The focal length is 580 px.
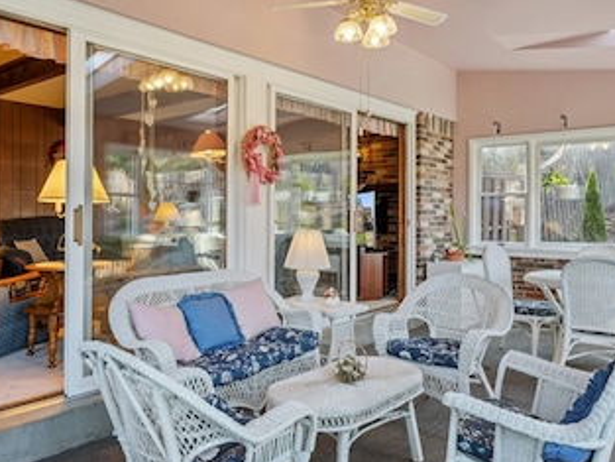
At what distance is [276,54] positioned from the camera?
15.2 ft

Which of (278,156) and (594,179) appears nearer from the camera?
(278,156)

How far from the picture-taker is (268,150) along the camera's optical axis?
4.46 metres

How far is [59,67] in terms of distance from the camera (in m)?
5.50

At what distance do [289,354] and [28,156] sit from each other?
624 centimetres

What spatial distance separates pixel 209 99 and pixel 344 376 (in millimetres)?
2453

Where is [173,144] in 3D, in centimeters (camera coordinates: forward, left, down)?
(408, 95, -62)

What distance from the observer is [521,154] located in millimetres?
7124

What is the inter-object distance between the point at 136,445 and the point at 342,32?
2.54 m

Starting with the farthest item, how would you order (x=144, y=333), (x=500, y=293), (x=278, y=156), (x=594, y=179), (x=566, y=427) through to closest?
1. (x=594, y=179)
2. (x=278, y=156)
3. (x=500, y=293)
4. (x=144, y=333)
5. (x=566, y=427)

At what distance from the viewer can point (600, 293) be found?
407 cm

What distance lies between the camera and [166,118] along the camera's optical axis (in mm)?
3991

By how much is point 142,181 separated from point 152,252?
1.61ft

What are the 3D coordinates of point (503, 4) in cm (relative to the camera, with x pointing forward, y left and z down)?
(442, -149, -173)

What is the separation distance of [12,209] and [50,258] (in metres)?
1.48

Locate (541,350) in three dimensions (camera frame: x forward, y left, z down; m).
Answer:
(5.66, -2.22, 1.14)

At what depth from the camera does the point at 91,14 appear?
3.33m

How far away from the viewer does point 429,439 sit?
3.33 metres

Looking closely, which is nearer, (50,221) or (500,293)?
(500,293)

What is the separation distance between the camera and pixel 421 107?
6535mm

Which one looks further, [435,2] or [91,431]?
[435,2]

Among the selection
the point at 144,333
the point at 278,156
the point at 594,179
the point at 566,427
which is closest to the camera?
the point at 566,427

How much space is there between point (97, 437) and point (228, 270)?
1.31 metres
